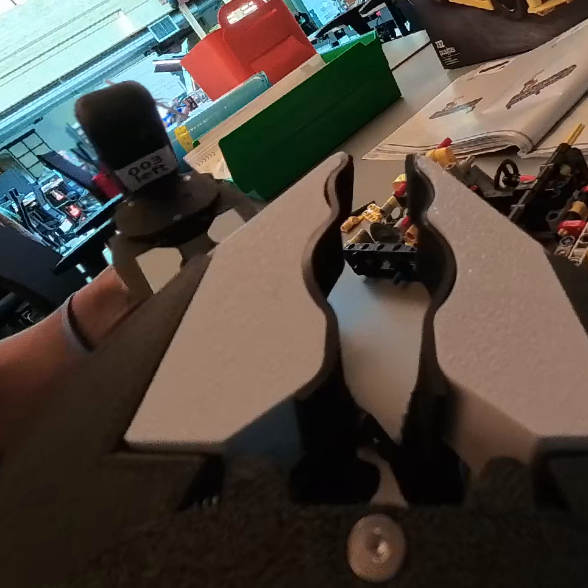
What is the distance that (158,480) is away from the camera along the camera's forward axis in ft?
0.22

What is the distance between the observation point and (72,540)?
6.5cm

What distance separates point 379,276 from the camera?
33.3 centimetres

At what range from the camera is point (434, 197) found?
0.346 feet

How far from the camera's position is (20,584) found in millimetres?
63

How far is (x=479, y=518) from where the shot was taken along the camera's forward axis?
0.176 feet

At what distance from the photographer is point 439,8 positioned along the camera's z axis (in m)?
0.56

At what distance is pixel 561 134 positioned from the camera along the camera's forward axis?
0.31 m
